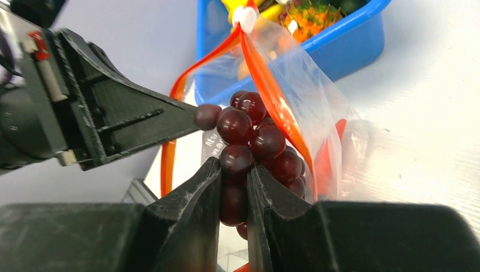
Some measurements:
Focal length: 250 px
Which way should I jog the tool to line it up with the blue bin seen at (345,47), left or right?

right

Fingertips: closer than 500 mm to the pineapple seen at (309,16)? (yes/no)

yes

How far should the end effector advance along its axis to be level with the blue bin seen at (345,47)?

about 20.8 cm

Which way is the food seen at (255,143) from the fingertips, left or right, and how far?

right by 1.2 cm

